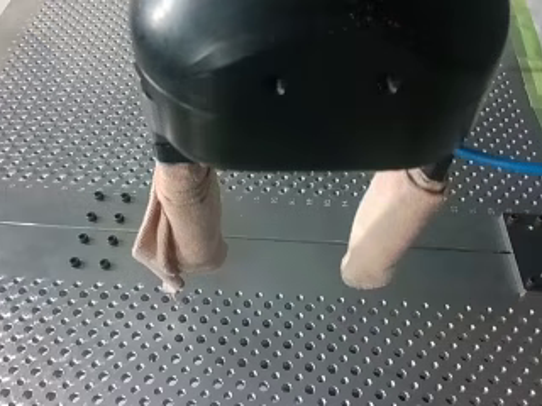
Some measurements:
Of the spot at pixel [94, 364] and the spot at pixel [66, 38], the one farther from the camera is the spot at pixel [66, 38].
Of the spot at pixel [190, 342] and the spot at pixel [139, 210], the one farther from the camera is the spot at pixel [139, 210].
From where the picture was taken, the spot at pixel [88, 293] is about 50.3 centimeters away.
